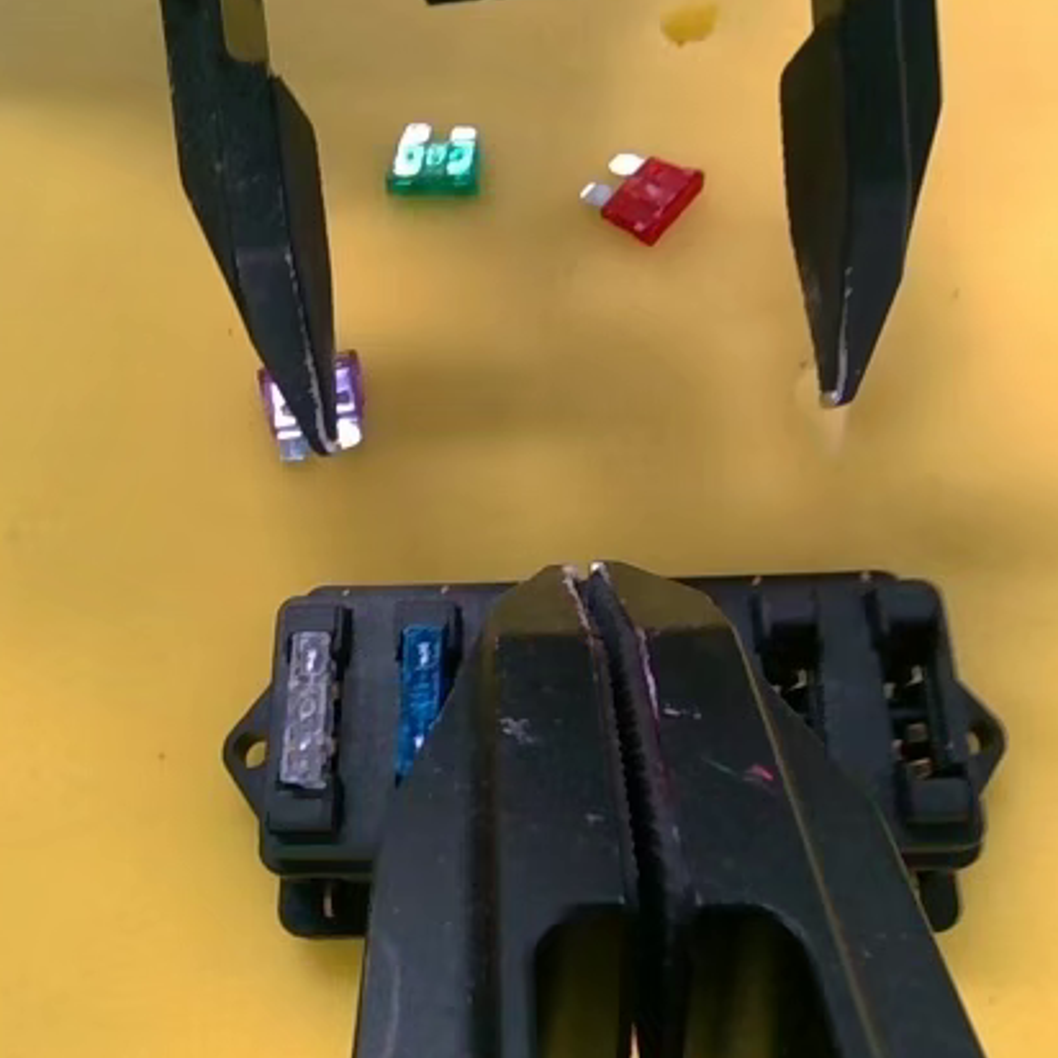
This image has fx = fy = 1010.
### To bring the green fuse at (435, 157) horizontally closer to the red fuse at (650, 199), is moving it rightward in the image the wrong way?
no

### If the image were wrongly displayed as its mirror image, which way would one look from the red fuse at (650, 199) to find the green fuse at (435, 157), left or right?
right

